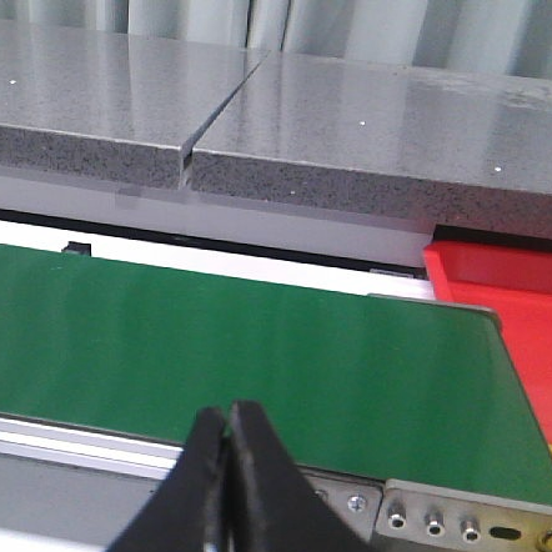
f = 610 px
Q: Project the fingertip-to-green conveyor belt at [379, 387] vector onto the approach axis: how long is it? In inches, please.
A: 6.5 inches
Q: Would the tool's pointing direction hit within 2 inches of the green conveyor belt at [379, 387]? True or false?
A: false
